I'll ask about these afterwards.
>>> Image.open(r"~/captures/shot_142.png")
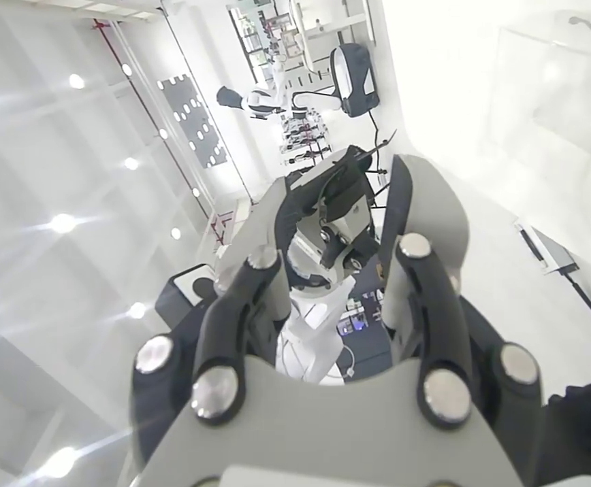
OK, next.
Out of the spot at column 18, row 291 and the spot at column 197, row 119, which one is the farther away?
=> The farther one is the spot at column 197, row 119.
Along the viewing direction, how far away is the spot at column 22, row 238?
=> Roughly 418 centimeters from the viewpoint.
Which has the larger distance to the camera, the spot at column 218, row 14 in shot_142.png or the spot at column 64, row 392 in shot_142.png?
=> That's the spot at column 218, row 14 in shot_142.png.
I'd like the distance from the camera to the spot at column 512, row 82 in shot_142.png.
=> Maybe 22 centimeters.
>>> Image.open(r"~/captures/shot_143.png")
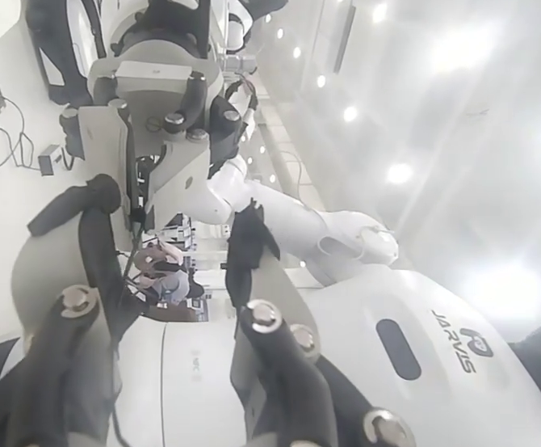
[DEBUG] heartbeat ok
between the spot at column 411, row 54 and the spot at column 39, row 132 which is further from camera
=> That would be the spot at column 411, row 54.
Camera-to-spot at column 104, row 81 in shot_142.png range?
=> 536 centimeters from the camera.
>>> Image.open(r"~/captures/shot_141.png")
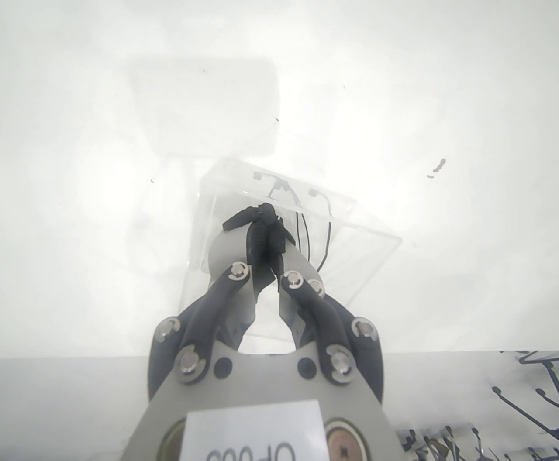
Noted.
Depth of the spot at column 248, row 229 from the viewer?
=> Roughly 11 centimeters.
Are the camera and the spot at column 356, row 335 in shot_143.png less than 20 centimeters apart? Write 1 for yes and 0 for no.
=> 0
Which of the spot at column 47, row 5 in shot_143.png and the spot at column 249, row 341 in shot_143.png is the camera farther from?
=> The spot at column 47, row 5 in shot_143.png is the farther one.
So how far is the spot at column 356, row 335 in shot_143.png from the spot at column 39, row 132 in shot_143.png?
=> Roughly 228 centimeters.
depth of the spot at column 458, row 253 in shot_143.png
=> 493 centimeters, roughly.
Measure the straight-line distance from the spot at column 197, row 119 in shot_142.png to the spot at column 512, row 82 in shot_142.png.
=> I'd say 704 centimeters.
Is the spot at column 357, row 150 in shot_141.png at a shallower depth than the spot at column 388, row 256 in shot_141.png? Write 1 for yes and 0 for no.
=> 1
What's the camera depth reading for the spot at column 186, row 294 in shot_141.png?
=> I'd estimate 16 centimeters.
